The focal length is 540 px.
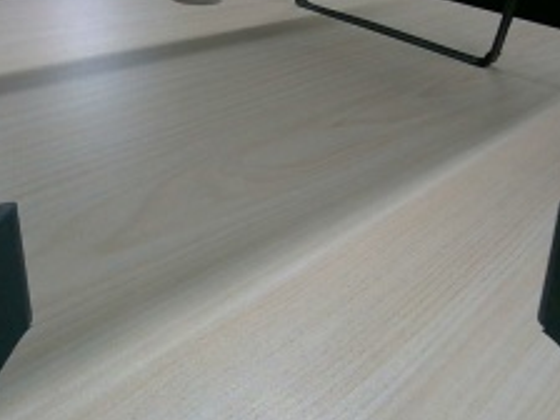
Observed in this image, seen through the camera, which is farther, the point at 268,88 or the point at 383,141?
the point at 268,88

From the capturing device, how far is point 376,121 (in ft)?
1.172

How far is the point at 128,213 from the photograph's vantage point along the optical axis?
0.243 meters

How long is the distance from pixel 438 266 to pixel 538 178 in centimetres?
11.9

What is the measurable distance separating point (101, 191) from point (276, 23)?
1.061 feet

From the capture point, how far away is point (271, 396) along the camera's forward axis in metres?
0.174

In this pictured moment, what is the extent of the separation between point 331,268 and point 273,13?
388 mm

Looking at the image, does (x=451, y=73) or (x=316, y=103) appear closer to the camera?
(x=316, y=103)

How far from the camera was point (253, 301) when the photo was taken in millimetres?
208

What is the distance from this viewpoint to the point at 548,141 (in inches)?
14.18

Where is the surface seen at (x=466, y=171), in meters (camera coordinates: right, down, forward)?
(0.104, -0.022, 0.313)

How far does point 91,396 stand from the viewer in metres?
0.165

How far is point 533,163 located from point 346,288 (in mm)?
175

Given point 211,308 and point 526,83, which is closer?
point 211,308

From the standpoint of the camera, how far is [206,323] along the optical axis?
19.5 cm

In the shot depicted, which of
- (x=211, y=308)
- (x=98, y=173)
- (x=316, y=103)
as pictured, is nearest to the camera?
(x=211, y=308)

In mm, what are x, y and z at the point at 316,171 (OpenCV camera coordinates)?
(19, -21, 294)

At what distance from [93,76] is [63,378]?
0.829 ft

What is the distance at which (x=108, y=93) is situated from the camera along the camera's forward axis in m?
0.345

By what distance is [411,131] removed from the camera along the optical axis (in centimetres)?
35.1

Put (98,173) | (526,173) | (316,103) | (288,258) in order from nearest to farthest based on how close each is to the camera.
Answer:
1. (288,258)
2. (98,173)
3. (526,173)
4. (316,103)

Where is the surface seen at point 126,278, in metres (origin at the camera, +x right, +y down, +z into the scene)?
(-0.060, 0.027, 0.209)

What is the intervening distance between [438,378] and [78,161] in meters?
0.197
